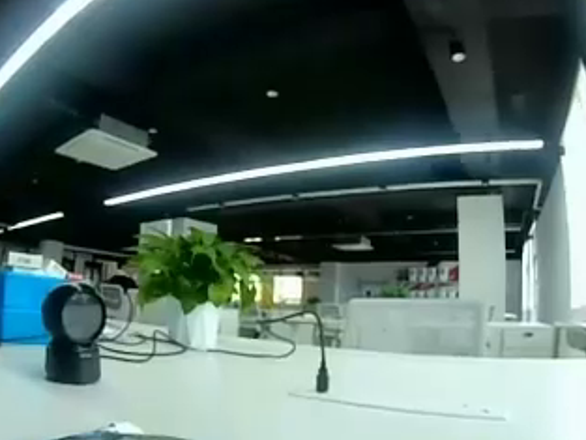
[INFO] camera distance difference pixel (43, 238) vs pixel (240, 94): 1.66 meters
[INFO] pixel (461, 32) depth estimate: 2.44 meters
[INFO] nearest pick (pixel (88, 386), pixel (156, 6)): pixel (88, 386)
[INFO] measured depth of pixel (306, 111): 3.75 meters
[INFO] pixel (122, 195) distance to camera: 5.18 meters
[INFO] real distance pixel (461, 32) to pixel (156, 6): 2.14 meters
